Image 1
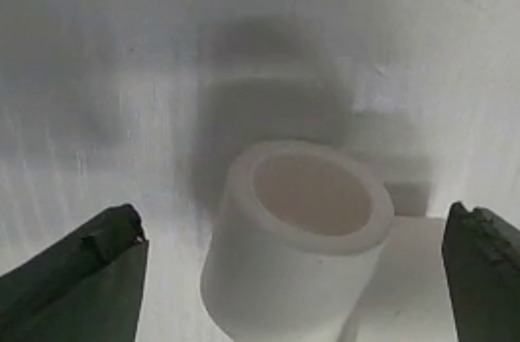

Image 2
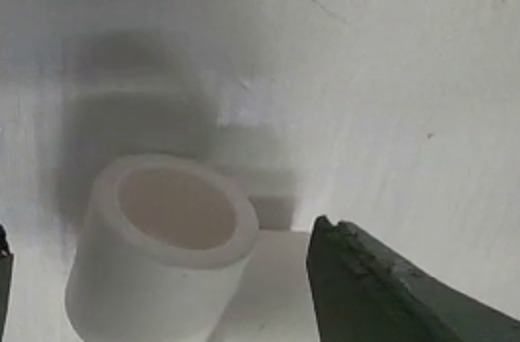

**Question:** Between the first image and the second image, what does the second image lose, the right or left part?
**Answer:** left

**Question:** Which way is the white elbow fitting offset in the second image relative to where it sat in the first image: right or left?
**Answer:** left

